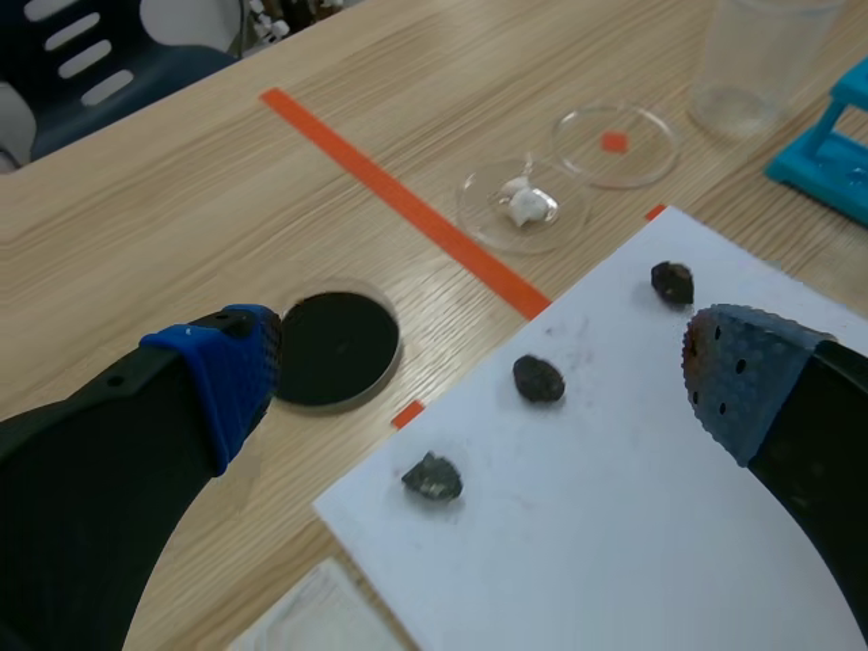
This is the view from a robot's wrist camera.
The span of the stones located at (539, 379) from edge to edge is 2.6 cm.
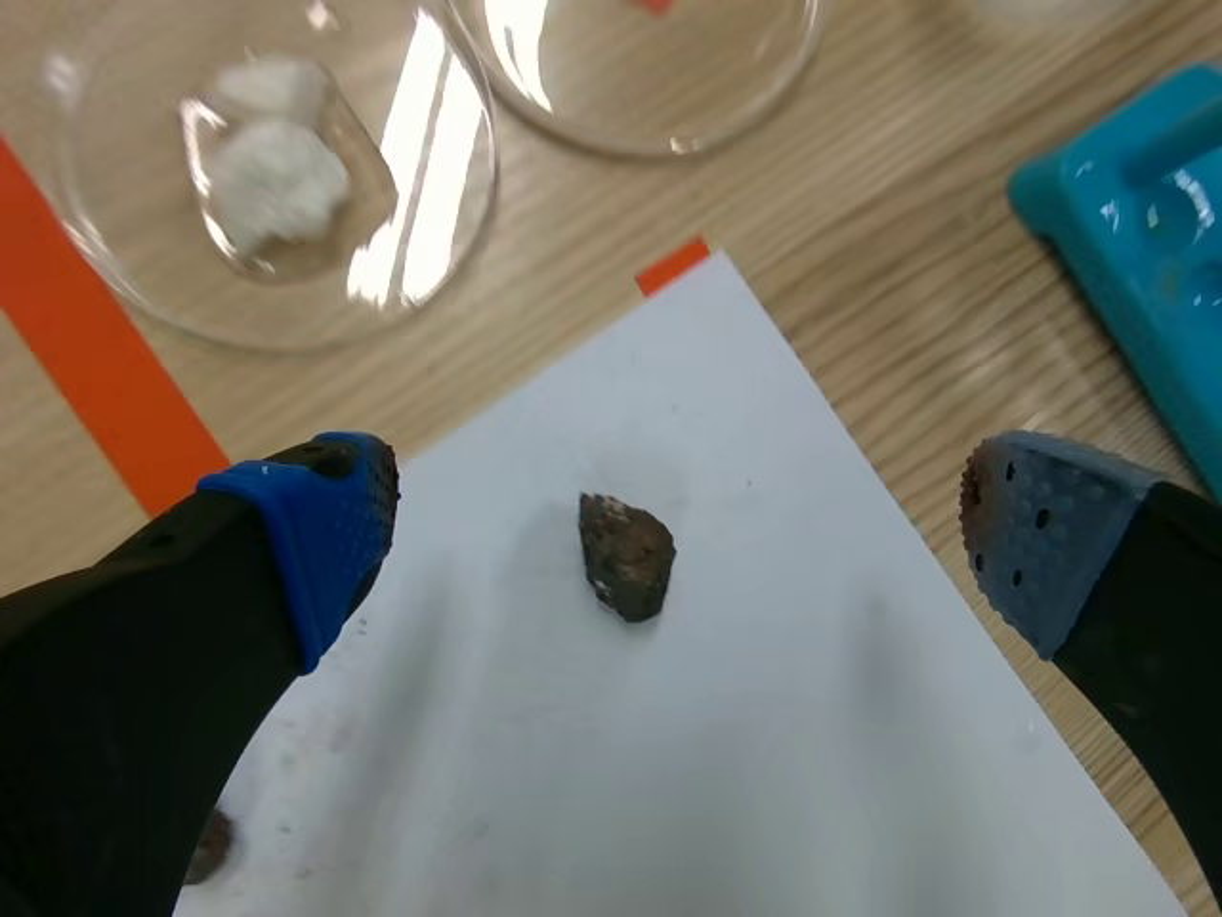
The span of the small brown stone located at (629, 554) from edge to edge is 1.8 cm.
